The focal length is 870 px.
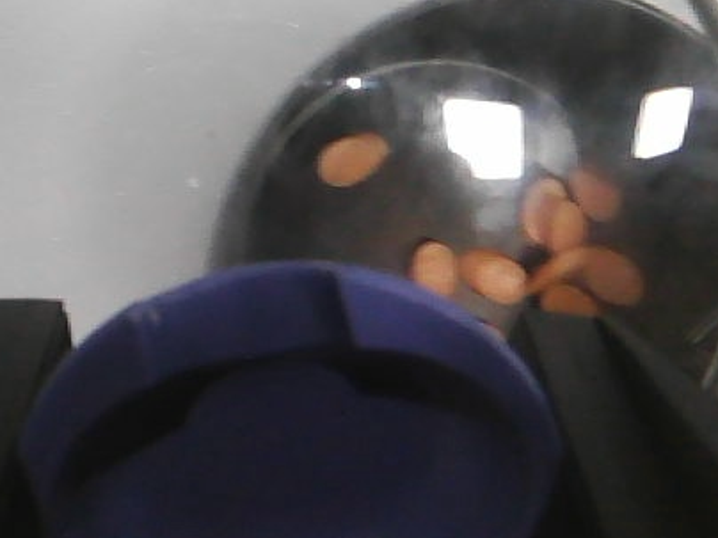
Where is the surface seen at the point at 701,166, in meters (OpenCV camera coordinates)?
(0.105, -0.032, 0.278)

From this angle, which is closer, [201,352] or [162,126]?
[201,352]

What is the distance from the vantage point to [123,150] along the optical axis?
12.10 inches

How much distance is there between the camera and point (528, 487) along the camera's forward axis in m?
0.09

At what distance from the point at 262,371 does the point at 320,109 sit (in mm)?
235

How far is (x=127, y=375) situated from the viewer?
0.08 meters

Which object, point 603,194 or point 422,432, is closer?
point 422,432

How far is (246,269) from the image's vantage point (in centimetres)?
8.2

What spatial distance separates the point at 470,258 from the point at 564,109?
0.06 m

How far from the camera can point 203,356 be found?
82mm

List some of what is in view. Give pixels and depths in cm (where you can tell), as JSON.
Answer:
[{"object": "glass lid", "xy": [36, 103]}, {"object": "orange ham", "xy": [567, 224], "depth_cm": 33.0}]

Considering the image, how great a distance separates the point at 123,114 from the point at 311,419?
0.24 meters

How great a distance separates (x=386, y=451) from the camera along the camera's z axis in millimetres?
89

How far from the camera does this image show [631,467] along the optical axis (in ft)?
0.30

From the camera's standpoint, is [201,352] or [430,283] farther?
[430,283]

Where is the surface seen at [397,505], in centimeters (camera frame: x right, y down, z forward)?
(0.4, 2.3, 9.0)

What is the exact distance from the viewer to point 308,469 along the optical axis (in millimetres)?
88
